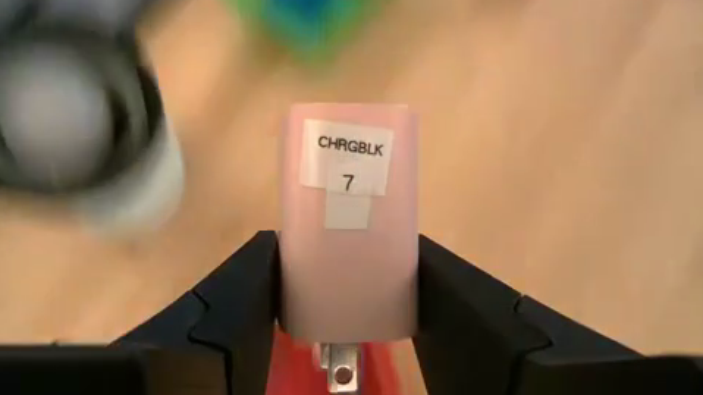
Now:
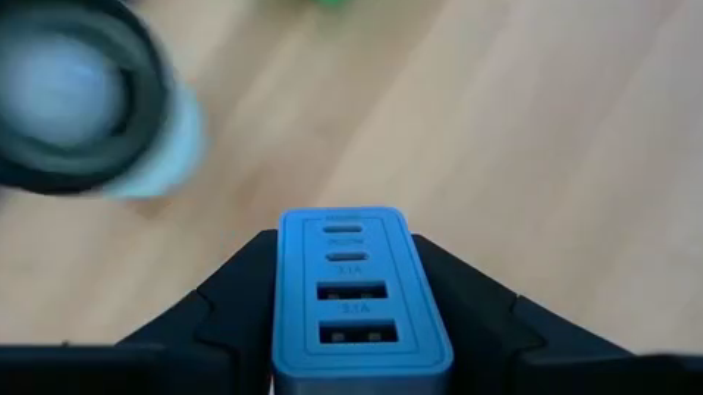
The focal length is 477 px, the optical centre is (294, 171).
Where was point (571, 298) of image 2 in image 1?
hidden
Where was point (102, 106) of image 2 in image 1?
[90, 135]
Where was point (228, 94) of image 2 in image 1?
[213, 140]
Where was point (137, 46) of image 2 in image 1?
[130, 81]
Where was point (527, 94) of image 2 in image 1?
[496, 152]
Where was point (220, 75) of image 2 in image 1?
[207, 122]
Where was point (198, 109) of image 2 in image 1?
[183, 153]
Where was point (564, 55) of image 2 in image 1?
[529, 118]
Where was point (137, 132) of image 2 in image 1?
[122, 162]
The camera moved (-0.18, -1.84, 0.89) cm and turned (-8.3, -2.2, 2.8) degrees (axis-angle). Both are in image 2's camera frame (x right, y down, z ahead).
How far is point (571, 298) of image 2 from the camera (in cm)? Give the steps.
Same point in image 1: hidden, so can't triangulate
Depth by eye ≈ 30.7 cm
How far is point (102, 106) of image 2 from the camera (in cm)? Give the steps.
Same point in image 1: (90, 135)
Lens distortion: small
Corrected for the turn = (90, 135) rotated by (8.3, 2.2, -2.8) degrees = (104, 75)
Disparity in y = 75 − 106 = -31 px
Pixels from centre = 75 − 171 = -96 px
Depth = (focal length × move down − pixels from centre × move ahead) ÷ disparity = (477 × (-1.84) − (-96) × 0.89) ÷ (-31) = (-877.68 − (-85.44)) ÷ (-31) = -792.24 ÷ (-31) = 25.6 cm
